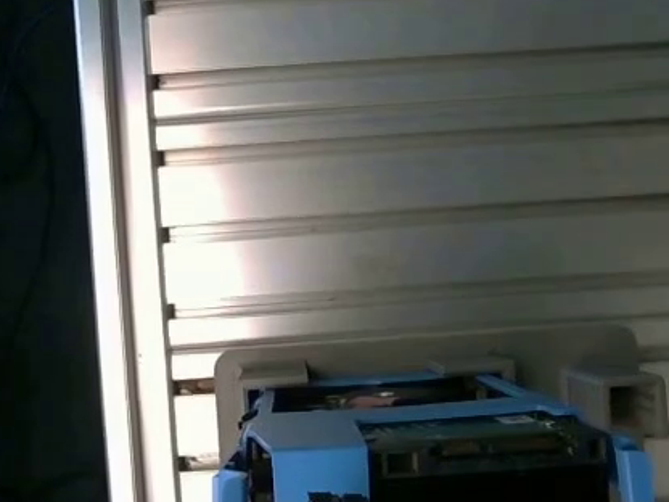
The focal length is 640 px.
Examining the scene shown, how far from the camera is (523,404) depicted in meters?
0.218

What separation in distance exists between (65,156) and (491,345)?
1005mm

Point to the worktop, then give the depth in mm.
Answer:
[426, 127], 339 mm

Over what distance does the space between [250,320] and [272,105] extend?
0.113 meters

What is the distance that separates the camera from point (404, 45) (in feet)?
1.115

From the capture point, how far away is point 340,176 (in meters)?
0.335

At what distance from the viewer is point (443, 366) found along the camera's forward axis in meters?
0.304

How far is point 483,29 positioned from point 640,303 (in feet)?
0.544

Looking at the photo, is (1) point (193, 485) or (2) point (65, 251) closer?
(1) point (193, 485)

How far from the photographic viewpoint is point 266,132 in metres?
0.333

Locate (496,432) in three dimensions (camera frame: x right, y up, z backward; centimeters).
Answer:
(4.8, -5.4, -18.9)

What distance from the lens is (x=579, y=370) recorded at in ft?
1.058

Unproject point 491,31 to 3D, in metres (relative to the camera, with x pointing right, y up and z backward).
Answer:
(0.082, 0.115, -0.343)

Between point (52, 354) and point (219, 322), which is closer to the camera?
point (219, 322)

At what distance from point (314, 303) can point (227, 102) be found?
0.114 meters

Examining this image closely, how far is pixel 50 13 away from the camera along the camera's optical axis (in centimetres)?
114.2

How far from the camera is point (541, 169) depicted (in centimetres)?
34.1

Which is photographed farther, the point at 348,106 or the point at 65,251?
the point at 65,251
